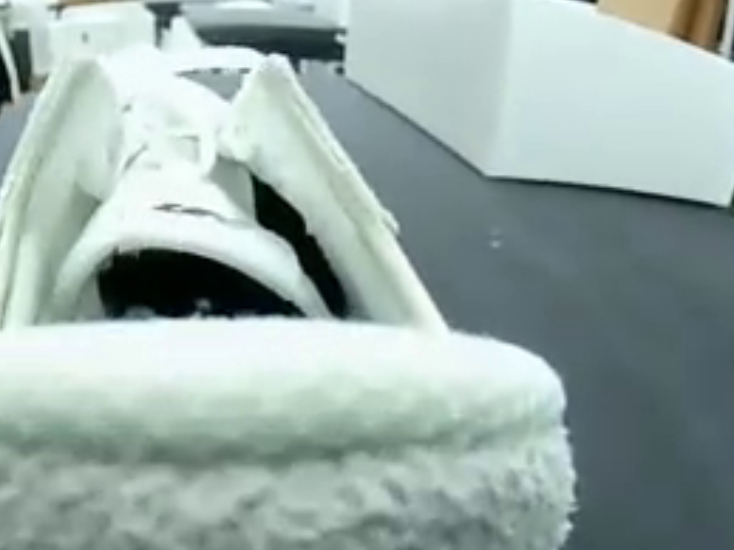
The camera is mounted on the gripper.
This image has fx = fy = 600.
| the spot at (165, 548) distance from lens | 1.6 in |
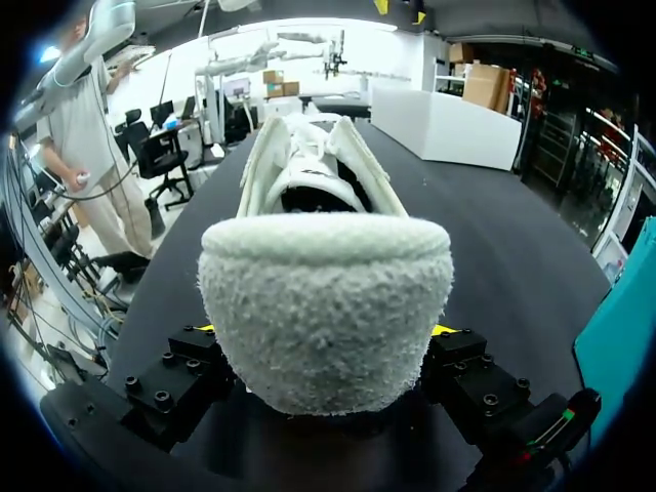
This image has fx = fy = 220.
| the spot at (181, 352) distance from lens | 2.6 in |
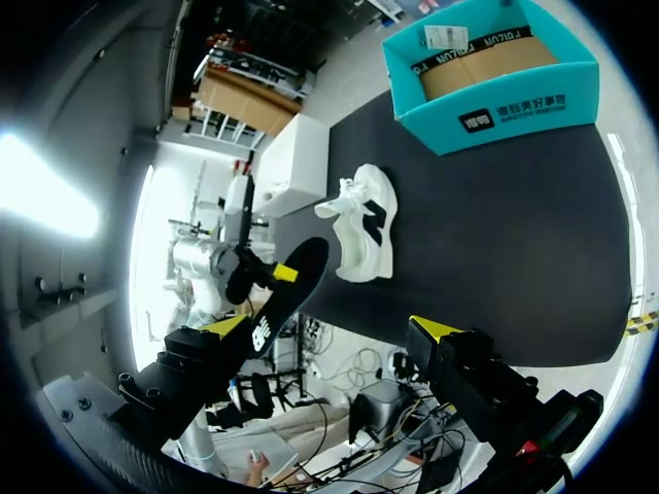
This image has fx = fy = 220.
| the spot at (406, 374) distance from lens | 38.8 in |
